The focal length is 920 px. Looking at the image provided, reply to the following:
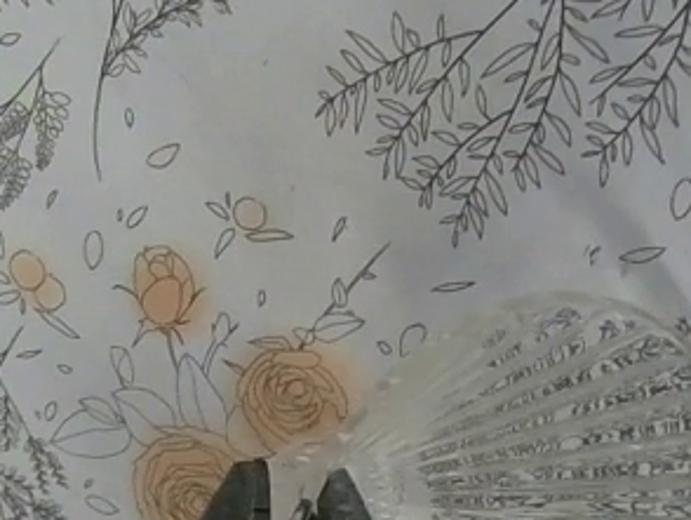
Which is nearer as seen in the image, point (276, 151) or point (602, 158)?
point (602, 158)

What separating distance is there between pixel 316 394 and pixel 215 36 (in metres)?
0.080

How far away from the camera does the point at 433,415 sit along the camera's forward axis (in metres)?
0.198

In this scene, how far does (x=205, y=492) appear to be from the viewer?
225 mm

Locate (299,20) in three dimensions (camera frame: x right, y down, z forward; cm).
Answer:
(-0.9, -4.7, 18.6)

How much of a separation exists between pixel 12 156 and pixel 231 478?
12.1cm

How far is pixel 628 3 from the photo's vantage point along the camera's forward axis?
6.54 inches

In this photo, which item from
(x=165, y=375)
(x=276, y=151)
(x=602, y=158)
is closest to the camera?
(x=602, y=158)

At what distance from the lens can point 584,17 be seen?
6.65 inches

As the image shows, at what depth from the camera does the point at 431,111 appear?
0.597ft

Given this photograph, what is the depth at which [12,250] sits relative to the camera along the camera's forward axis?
0.225 m

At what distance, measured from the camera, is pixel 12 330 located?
23.1 cm

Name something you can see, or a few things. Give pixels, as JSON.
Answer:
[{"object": "clear dripper", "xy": [605, 476]}]

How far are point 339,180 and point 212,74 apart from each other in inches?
1.36

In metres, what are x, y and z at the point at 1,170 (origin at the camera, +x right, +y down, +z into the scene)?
(-0.083, -0.021, 0.219)

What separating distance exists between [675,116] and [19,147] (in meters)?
0.143

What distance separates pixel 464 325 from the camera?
0.191 meters

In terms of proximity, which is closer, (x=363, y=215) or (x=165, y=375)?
(x=363, y=215)
